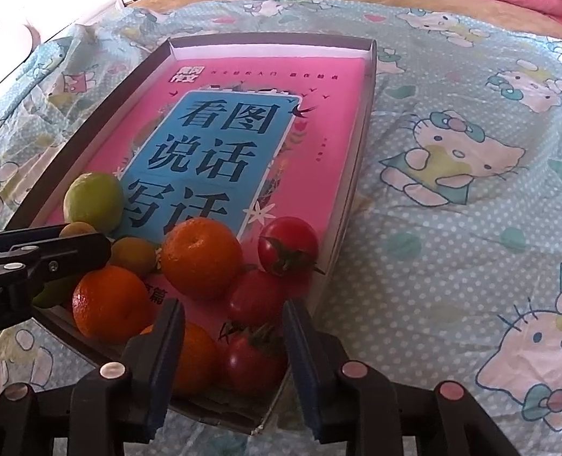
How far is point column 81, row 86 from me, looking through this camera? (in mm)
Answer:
Somewhere near 340 millimetres.
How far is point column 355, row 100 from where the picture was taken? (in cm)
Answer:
I'd say 24.7 centimetres.
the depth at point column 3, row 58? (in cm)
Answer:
That's 75.3 centimetres.
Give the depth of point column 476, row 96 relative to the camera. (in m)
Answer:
About 0.254 metres from the camera.
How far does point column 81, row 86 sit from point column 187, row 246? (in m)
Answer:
Somewhere around 0.340 metres.
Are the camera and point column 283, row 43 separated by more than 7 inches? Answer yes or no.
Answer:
yes
